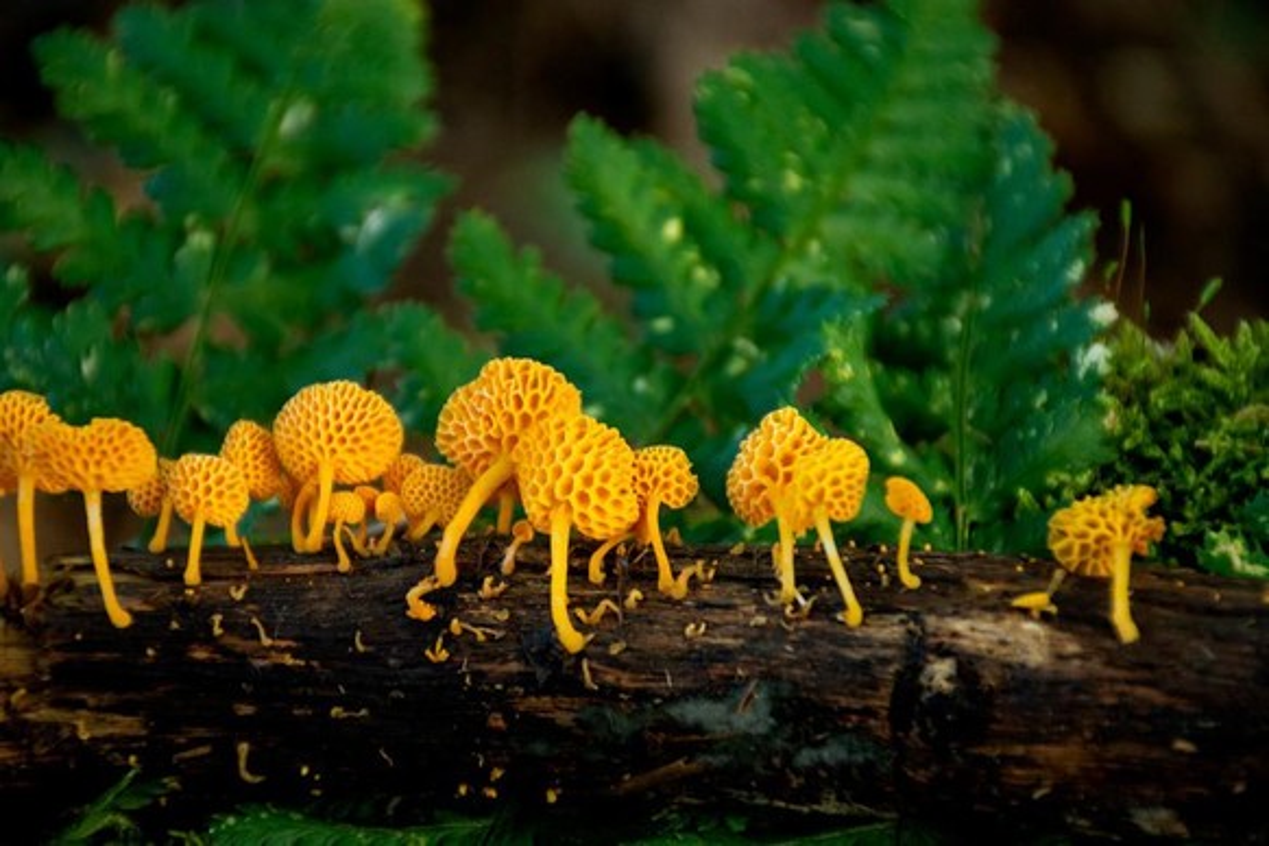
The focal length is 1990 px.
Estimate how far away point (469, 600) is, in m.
0.22
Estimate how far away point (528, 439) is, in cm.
21.5
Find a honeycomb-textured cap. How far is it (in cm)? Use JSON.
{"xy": [500, 411], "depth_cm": 21.4}
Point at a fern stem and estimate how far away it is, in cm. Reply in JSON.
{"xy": [214, 282], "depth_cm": 29.0}
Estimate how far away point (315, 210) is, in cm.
29.0
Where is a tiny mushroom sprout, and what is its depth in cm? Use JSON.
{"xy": [576, 496], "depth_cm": 21.2}
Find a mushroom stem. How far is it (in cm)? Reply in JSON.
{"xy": [563, 583], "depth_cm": 21.6}
